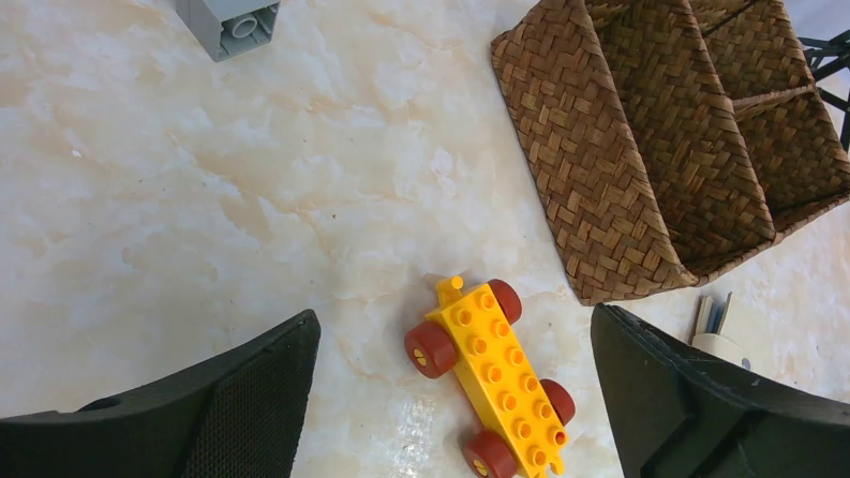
> Relative to the hand, does the yellow studded plastic toy chassis at (x=490, y=381) fall on the left or right?
Right.
> Tell me how far the end effector's fingertips are from the grey plastic block at (x=230, y=21). Roughly is fine.
17 cm.
